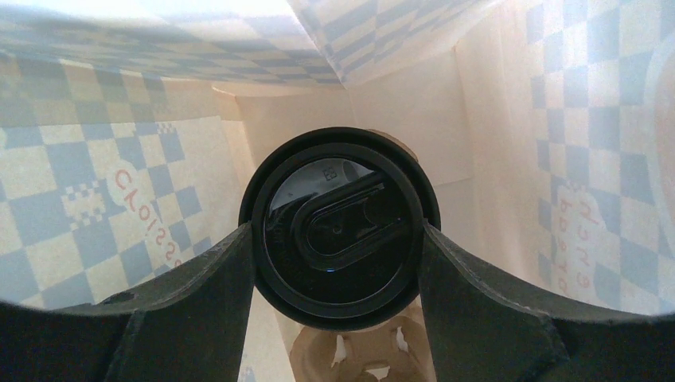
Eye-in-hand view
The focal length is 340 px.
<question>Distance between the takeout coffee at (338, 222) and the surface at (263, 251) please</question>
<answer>As the crow flies, the takeout coffee at (338, 222) to the surface at (263, 251) is 0.031m.</answer>
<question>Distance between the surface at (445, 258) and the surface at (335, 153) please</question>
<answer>As the crow flies, the surface at (445, 258) to the surface at (335, 153) is 0.053m.</answer>
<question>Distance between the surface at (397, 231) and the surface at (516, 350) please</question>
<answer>As the crow flies, the surface at (397, 231) to the surface at (516, 350) is 0.071m.</answer>
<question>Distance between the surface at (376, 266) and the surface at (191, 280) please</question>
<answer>As the crow flies, the surface at (376, 266) to the surface at (191, 280) is 0.069m.</answer>
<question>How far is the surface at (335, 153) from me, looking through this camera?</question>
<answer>The surface at (335, 153) lies at roughly 0.126m from the camera.</answer>
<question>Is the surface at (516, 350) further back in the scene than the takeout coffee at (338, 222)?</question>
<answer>Nope.</answer>
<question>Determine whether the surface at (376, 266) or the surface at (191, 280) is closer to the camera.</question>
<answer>In the comparison between the surface at (376, 266) and the surface at (191, 280), the closer to the camera is the surface at (191, 280).</answer>
